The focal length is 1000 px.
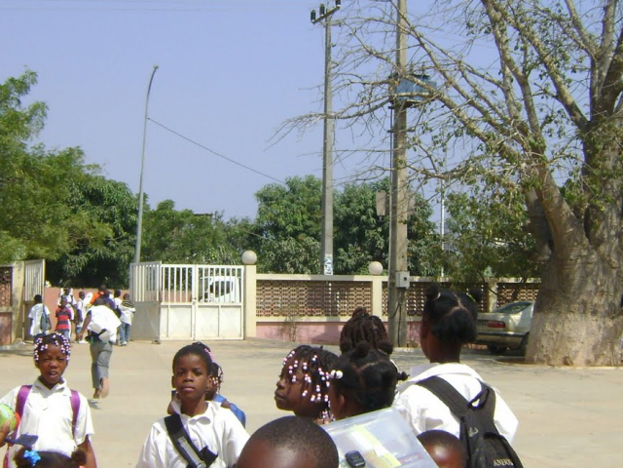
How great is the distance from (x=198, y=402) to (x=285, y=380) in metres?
0.73

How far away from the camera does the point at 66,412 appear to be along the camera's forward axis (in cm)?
533

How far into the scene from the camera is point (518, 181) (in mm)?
16219

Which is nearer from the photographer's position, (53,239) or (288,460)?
(288,460)

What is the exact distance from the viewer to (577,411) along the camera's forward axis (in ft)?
39.5

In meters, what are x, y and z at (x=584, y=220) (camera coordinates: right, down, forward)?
(5.02, -0.24, 18.27)

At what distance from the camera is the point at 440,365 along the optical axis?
141 inches

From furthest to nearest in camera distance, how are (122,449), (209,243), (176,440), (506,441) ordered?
(209,243) > (122,449) > (176,440) > (506,441)

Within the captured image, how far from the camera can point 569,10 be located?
17.7 m

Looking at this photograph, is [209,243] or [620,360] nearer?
[620,360]

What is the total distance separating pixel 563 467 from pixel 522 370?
29.2ft

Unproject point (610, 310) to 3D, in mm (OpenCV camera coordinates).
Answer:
(5438, 1388, 18044)

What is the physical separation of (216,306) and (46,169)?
7.16 metres

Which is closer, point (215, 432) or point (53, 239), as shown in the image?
point (215, 432)

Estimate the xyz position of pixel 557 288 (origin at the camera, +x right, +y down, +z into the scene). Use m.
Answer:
(4.44, 0.97, 17.94)

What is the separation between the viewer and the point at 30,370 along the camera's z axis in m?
17.0

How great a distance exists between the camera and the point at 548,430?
10.6 metres

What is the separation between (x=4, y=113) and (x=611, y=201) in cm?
1146

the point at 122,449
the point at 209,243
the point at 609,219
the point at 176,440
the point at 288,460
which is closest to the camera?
the point at 288,460

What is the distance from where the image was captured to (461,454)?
9.19ft

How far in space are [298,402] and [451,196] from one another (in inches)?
510

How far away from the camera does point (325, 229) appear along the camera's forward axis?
83.0 ft

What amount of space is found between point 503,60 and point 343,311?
1097 cm
